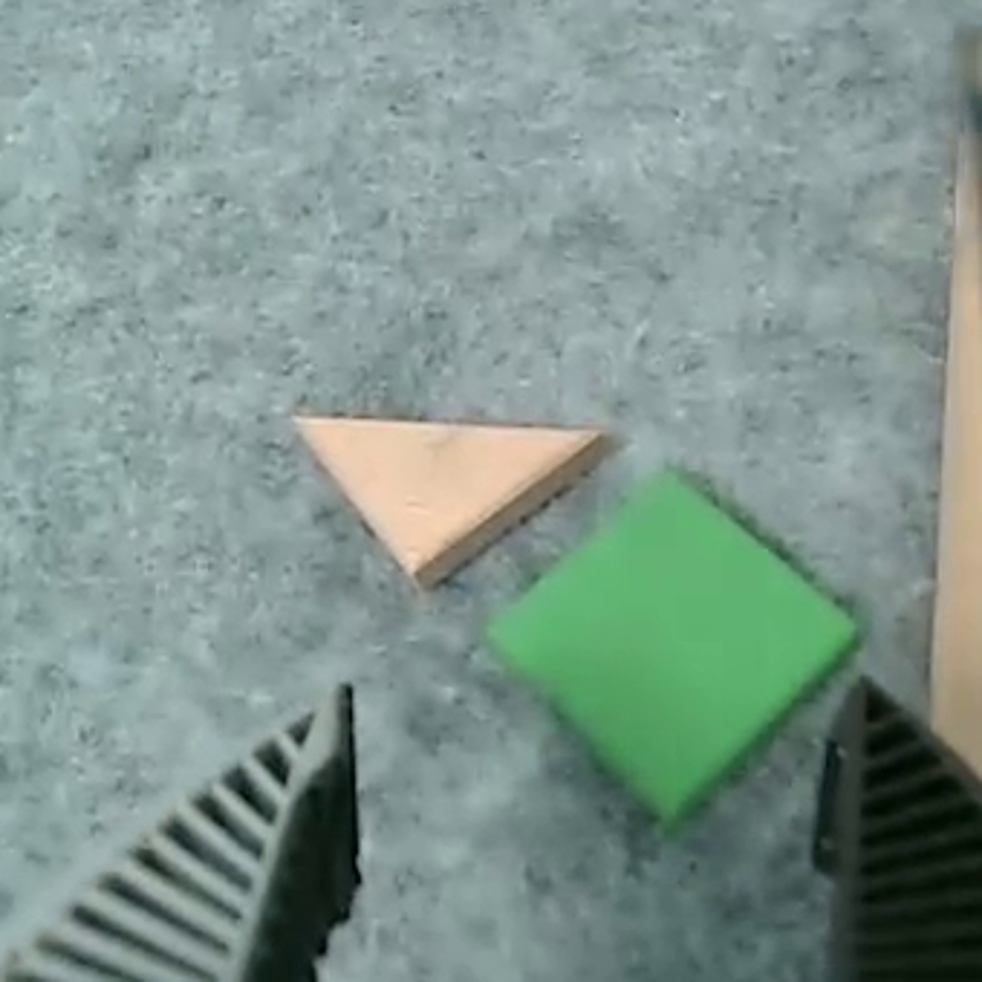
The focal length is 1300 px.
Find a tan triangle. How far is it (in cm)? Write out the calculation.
Position in the image: (443, 472)
Endpoints: (448, 574), (456, 424)
Apparent span = sqrt((456 - 448)^2 + (574 - 424)^2) = 150 px
True span: about 2.2 cm
Distance = focal length * true span / apparent span = 1300 * 2.2 / 150 = 19.1 cm
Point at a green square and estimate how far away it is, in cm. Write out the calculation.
Position in the image: (671, 639)
Endpoints: (583, 543), (770, 735)
Apparent span = sqrt((770 - 583)^2 + (735 - 543)^2) = 268 px
True span: about 3.5 cm
Distance = focal length * true span / apparent span = 1300 * 3.5 / 268 = 17.0 cm
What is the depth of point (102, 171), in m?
0.234
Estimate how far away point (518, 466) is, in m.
0.185
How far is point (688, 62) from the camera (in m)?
0.217
